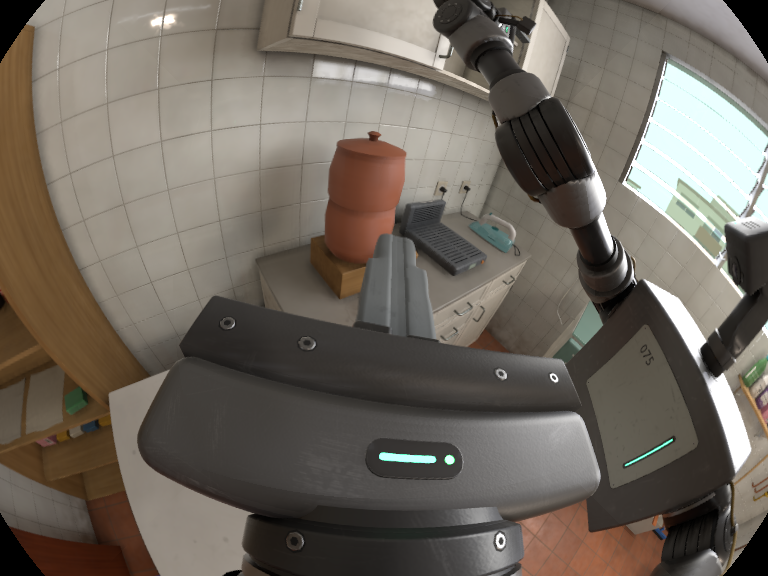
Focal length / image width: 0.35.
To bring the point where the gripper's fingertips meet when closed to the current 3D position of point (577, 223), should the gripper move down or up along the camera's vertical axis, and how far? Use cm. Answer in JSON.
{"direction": "up", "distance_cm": 6.1}

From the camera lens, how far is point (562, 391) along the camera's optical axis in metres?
0.063

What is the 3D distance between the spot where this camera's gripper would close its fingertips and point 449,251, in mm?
1028

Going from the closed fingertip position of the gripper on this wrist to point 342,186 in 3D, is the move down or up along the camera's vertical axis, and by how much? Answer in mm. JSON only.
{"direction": "up", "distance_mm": 242}

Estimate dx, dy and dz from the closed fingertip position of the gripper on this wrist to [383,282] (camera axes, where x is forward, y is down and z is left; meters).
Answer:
(-0.044, 0.019, 0.005)

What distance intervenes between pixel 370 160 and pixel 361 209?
13.5 centimetres

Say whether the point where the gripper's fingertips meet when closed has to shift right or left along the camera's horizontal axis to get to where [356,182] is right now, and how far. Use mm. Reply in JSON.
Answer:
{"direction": "left", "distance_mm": 74}

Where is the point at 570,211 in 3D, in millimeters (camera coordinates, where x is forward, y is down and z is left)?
(262, -93, -227)

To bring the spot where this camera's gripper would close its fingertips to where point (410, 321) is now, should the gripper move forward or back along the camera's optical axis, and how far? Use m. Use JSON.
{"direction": "back", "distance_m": 0.059}

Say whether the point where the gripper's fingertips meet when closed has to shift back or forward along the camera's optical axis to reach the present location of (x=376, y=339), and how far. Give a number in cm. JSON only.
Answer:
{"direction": "back", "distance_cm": 8.6}

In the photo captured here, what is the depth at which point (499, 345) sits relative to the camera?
2003 mm

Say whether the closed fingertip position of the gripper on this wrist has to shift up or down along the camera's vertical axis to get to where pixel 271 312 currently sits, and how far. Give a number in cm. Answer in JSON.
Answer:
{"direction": "down", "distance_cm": 2.7}

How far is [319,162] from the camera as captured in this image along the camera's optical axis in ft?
2.791

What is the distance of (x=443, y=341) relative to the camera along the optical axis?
4.233 feet

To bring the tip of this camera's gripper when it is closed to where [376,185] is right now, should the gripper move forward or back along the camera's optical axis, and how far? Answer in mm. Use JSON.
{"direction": "forward", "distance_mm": 493}

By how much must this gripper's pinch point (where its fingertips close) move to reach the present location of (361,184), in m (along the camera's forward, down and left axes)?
(0.487, -0.239, 0.062)

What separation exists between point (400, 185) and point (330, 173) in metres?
0.194

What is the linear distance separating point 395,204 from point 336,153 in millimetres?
219

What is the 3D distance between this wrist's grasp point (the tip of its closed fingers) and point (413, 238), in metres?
1.054

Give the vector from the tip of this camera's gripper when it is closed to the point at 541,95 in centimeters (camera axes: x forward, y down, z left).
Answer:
(5.7, -19.4, -17.0)
